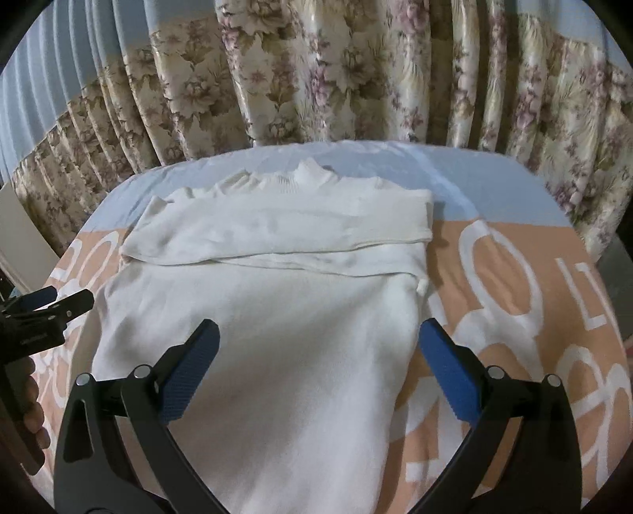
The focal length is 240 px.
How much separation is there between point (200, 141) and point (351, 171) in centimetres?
53.2

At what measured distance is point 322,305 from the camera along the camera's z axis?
0.683ft

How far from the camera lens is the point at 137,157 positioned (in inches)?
25.55

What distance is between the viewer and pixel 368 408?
0.14m

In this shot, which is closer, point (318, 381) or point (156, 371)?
point (156, 371)

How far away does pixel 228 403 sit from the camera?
0.15 m

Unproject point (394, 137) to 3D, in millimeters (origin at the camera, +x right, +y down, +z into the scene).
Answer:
(206, -309, 578)

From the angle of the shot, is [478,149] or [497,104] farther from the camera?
[478,149]

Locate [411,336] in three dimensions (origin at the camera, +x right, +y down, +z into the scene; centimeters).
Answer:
(7.4, 6.6, 17.4)

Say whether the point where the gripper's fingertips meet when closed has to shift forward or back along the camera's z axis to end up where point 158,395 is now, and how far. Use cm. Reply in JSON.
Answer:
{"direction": "back", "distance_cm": 7.4}

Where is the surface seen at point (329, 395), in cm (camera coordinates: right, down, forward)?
(0.9, 10.3, 15.5)

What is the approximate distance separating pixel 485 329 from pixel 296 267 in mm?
192

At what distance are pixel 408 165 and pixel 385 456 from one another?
0.39 metres

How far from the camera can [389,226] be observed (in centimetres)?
25.0

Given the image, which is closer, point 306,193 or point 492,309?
point 492,309

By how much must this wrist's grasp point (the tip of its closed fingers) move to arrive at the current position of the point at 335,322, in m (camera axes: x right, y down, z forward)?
(0.014, 0.021, 0.067)

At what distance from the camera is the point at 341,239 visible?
0.824ft

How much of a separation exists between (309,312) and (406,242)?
0.12 meters

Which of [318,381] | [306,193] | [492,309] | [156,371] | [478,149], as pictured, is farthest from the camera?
[478,149]

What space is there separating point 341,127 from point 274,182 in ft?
1.02

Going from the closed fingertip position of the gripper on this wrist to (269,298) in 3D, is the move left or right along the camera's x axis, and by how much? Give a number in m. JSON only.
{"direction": "left", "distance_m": 0.045}

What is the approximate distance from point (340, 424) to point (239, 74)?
0.71 m

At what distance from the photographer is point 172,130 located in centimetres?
65.9

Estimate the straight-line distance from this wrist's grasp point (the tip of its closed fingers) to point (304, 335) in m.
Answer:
0.07

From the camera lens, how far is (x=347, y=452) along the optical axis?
0.397ft

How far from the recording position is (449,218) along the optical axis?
27.7 centimetres

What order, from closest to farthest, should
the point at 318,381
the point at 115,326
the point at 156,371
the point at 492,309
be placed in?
the point at 156,371 < the point at 318,381 < the point at 492,309 < the point at 115,326
